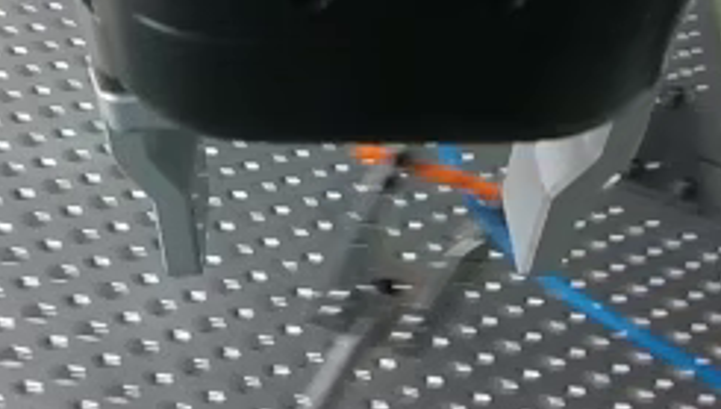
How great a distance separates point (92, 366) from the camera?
313 mm

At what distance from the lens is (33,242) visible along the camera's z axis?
0.339 meters

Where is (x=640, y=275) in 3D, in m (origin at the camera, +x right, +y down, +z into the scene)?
(0.132, 0.034, 0.437)

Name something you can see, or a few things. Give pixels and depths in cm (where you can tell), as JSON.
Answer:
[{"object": "blue cable", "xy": [666, 351]}, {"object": "thin upright post", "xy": [345, 345], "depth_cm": 23.3}]

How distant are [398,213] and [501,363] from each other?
0.273 ft

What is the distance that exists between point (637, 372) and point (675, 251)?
0.087 metres

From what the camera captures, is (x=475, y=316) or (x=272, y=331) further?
(x=475, y=316)

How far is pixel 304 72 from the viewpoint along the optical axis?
0.276 ft

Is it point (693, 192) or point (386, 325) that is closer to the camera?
point (386, 325)

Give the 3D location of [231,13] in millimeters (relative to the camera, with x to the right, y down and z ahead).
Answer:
(-11, -17, 79)

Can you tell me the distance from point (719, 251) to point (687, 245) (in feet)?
0.061

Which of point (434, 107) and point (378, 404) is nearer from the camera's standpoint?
point (434, 107)

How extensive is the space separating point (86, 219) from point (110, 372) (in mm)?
71

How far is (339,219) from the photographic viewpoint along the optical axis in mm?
399

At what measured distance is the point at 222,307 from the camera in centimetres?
34.7

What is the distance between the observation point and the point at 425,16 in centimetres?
8.0

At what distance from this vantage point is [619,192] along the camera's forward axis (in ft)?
1.554

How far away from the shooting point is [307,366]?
34.1 cm
